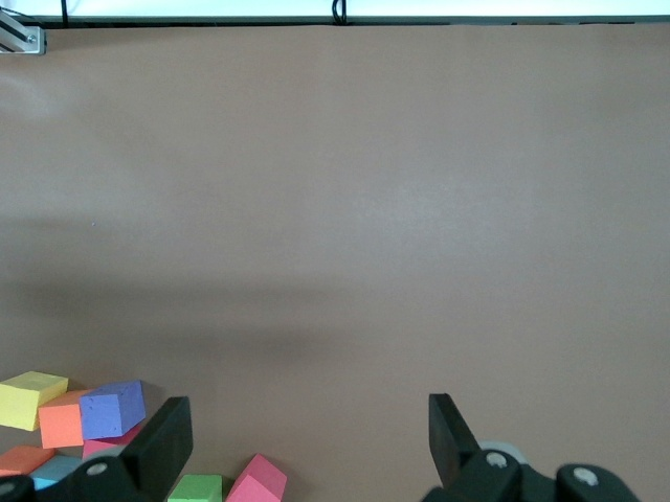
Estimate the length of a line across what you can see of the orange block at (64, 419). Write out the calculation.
Actual span ≈ 7.1 cm
Edges: (64, 394), (64, 447)
Span in pixels = 447 - 394 = 53 px
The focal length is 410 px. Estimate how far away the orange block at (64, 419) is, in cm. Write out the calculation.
Distance from the camera = focal length * actual span / span in pixels = 410 * 7.1 / 53 = 54.9 cm
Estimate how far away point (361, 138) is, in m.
0.603
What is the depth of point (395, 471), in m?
0.609
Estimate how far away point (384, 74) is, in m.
0.599
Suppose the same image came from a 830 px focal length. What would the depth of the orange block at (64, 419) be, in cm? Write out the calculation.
Distance from the camera = focal length * actual span / span in pixels = 830 * 7.1 / 53 = 111.2 cm
